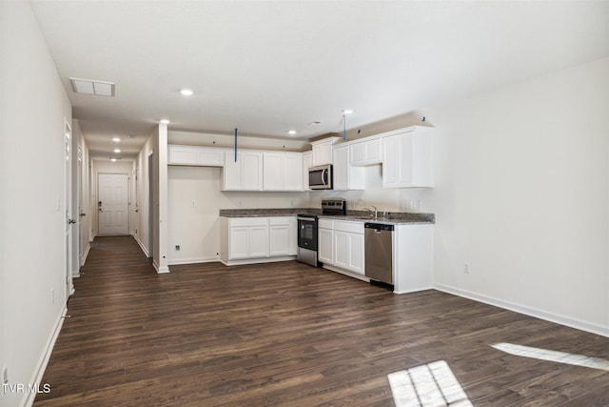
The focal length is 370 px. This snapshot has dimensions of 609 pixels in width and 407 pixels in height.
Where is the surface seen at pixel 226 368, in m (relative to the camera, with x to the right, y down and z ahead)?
(-0.55, 1.16, 2.63)

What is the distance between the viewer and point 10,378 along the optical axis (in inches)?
73.6

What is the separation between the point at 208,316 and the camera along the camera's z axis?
3.81 meters

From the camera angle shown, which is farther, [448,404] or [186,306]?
[186,306]

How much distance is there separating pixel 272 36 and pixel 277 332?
2480 millimetres

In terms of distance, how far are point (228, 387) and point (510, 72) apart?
3.73 meters

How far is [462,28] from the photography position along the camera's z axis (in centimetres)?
273

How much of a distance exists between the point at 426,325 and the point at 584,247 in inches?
63.2

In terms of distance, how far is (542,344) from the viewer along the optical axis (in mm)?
3070

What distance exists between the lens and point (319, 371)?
2590 millimetres

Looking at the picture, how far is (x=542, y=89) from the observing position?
12.4 ft

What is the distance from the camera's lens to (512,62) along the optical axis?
3396 mm

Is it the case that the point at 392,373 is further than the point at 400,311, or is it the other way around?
the point at 400,311

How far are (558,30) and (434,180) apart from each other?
2.42m

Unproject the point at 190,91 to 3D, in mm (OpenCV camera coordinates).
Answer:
(-1293, -1277, 4250)

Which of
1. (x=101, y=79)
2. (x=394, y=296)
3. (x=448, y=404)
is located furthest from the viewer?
(x=394, y=296)

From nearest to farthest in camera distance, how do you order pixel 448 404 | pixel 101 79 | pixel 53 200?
pixel 448 404 → pixel 53 200 → pixel 101 79

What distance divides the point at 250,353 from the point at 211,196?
183 inches

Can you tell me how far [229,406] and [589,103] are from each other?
12.8 feet

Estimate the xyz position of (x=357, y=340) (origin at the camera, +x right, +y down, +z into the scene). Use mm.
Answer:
(446, 1157, 3156)

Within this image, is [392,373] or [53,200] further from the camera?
[53,200]

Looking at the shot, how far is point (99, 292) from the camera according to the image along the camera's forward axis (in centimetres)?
482

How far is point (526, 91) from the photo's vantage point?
3912mm
